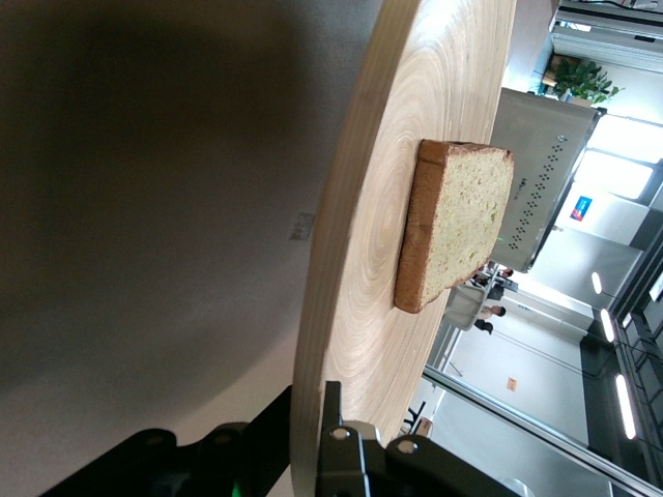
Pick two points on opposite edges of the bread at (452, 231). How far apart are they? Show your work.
Physical span: about 8.2 cm
Edges: (442, 290), (469, 144)
Apparent span = sqrt((469 - 442)^2 + (290 - 144)^2) = 148 px
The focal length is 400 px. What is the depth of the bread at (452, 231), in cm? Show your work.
Distance from the camera = focal length * physical span / apparent span = 400 * 8.2 / 148 = 22.2 cm
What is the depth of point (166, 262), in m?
0.206
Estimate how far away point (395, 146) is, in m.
0.158
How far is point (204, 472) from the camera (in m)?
0.099
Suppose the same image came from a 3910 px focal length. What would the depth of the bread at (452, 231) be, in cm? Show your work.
Distance from the camera = focal length * physical span / apparent span = 3910 * 8.2 / 148 = 216.6 cm
